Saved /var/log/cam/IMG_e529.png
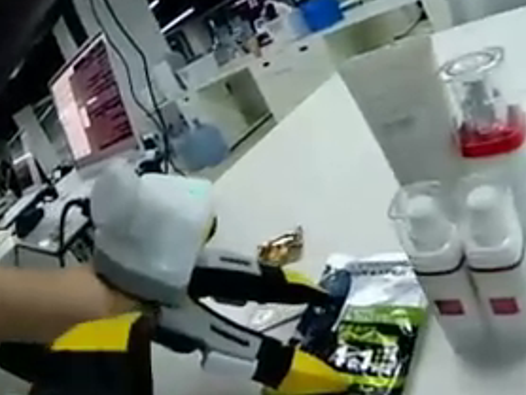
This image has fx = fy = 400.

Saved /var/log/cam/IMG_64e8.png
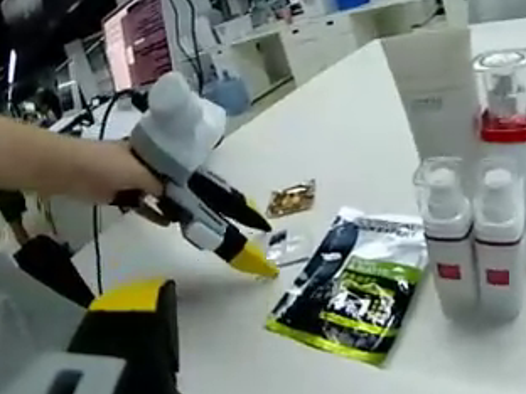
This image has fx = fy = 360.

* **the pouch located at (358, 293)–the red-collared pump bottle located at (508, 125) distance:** 17.8 cm
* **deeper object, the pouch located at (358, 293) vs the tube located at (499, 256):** the pouch
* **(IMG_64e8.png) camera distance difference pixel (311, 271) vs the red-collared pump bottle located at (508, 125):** 16.3 cm
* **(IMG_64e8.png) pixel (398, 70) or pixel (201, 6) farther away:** pixel (201, 6)
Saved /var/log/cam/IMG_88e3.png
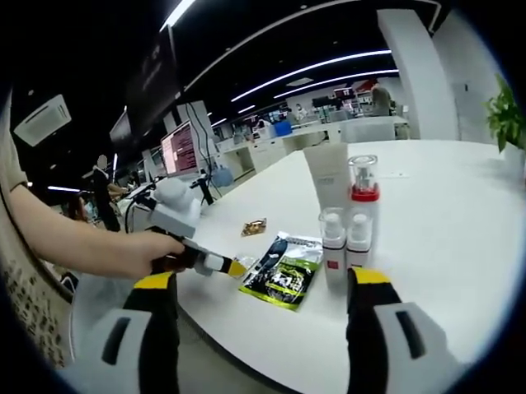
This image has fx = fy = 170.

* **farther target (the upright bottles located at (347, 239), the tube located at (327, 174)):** the tube
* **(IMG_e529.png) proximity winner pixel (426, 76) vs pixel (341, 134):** pixel (426, 76)
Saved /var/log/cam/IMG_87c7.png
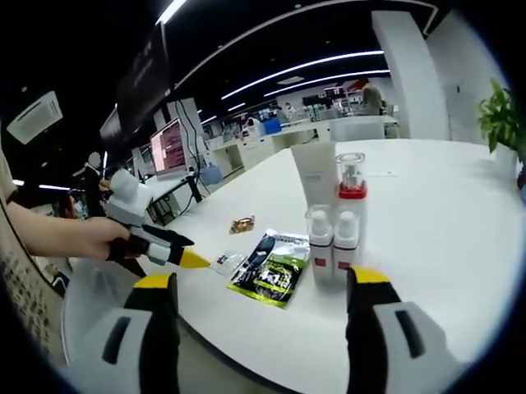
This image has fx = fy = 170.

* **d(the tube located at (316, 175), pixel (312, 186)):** 1.8 cm
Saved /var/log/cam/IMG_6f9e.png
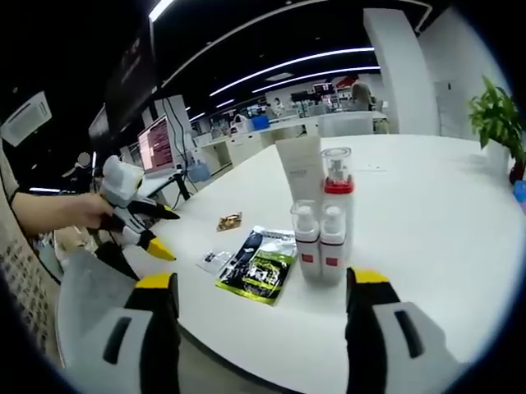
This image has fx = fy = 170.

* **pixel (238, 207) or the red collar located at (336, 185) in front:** the red collar located at (336, 185)
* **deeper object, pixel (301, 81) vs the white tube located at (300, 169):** pixel (301, 81)
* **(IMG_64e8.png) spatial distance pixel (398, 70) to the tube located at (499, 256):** 13.4 cm
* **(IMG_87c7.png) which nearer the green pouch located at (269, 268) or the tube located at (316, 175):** the tube
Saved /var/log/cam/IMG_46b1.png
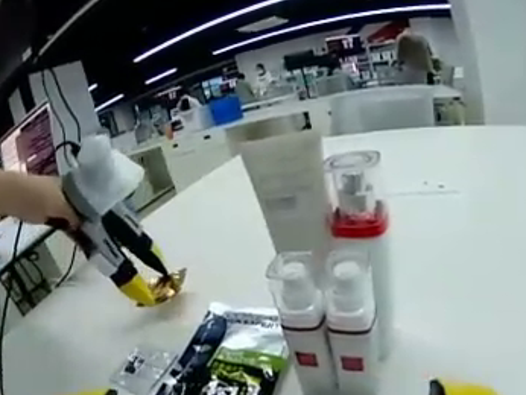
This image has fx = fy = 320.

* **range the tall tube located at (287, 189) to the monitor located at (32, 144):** 67.5 cm
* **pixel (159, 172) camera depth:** 376.4 cm
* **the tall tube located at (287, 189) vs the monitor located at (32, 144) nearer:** the tall tube
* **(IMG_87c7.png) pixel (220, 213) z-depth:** 54.7 cm
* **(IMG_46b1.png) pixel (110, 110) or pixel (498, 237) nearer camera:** pixel (498, 237)
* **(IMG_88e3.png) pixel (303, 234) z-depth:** 35.6 cm
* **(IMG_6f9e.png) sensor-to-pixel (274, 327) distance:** 17.2 cm
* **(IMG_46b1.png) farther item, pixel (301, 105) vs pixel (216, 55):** pixel (216, 55)
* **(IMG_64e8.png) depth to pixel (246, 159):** 63.6 cm
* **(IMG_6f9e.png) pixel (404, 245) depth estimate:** 20.6 cm
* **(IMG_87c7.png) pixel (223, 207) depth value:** 58.2 cm
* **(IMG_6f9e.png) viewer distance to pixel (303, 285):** 22.1 cm
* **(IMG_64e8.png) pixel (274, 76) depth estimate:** 387.3 cm
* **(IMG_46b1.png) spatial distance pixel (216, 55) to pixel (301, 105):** 341.2 cm
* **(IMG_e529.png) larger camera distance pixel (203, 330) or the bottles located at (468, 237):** pixel (203, 330)
